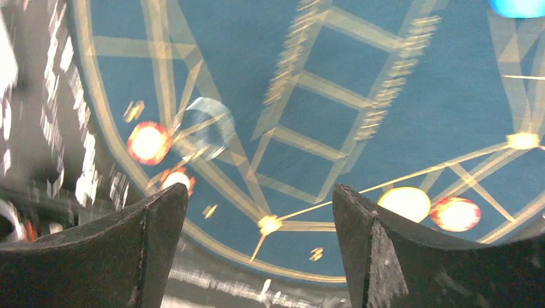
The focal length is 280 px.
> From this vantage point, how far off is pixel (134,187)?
0.352 m
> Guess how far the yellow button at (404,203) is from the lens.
0.322 m
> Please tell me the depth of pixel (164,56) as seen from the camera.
0.292 m
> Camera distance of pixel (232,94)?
0.300 m
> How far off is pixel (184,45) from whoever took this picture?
0.287 m
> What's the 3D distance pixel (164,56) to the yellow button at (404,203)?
0.313 m
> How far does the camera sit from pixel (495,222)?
0.324 m
